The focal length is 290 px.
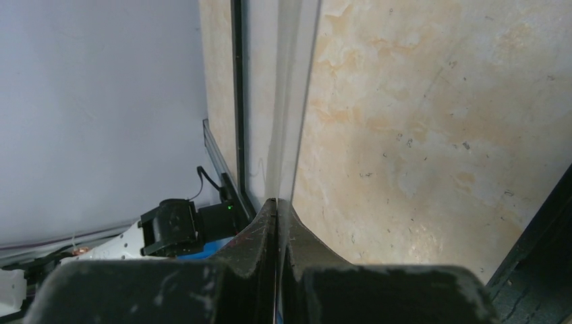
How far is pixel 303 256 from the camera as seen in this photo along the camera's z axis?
7.8cm

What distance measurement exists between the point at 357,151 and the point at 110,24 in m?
0.576

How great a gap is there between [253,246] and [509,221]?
90 millimetres

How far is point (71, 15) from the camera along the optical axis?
509 millimetres

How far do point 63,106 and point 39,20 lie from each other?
157 millimetres

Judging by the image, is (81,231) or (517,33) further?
(81,231)

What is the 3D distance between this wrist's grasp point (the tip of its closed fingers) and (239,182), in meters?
0.286

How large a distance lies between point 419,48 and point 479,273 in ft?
0.315

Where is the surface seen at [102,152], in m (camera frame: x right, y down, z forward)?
(-0.422, -0.025, 0.663)

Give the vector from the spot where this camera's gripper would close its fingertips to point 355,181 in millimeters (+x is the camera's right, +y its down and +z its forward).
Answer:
(47, -9, 35)

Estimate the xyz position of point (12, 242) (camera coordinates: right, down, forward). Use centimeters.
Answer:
(-66.4, 19.1, 69.9)

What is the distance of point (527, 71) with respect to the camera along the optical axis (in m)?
0.089

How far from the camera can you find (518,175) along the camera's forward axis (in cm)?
9.7

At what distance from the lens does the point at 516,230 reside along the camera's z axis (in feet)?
0.329

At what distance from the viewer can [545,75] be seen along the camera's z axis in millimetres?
85

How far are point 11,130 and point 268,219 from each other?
71.1cm

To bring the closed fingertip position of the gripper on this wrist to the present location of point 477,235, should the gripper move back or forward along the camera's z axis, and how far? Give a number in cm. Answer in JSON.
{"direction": "back", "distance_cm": 3.5}

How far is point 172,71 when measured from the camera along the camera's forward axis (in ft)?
2.056

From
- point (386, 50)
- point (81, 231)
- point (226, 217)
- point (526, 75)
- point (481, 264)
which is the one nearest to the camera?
point (526, 75)

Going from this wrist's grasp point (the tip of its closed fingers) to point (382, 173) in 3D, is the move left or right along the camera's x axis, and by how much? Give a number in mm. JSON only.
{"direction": "right", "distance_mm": 57}

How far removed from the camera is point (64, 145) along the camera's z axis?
622 mm

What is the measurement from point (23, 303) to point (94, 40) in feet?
1.538

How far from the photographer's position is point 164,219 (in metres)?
0.451

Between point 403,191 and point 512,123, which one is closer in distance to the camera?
point 512,123

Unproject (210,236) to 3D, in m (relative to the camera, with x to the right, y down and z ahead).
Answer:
(-0.126, 0.120, 0.483)

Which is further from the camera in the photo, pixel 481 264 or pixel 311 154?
pixel 311 154

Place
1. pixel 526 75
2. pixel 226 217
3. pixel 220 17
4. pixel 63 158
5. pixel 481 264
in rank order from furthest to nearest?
pixel 63 158 > pixel 226 217 > pixel 220 17 > pixel 481 264 > pixel 526 75
